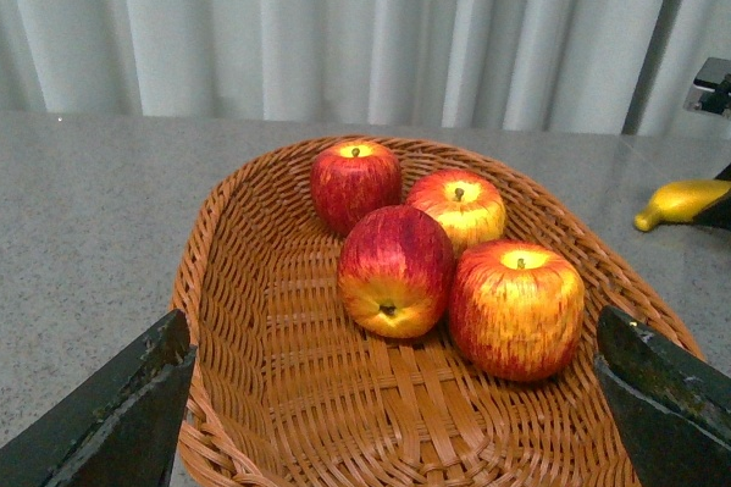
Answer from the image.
Along the approach vector, what's the offset from the TCP to the apple basket at (x=309, y=405), in centimetres? Answer: 8.6 cm.
Determine, in the wrist camera frame, whether the TCP must shift up or down to point straight at the apple basket at (x=309, y=405). Answer: Down.
What left-right shift would put the TCP in line with the apple basket at (x=309, y=405), in centimetres? Answer: 2.4 cm left.
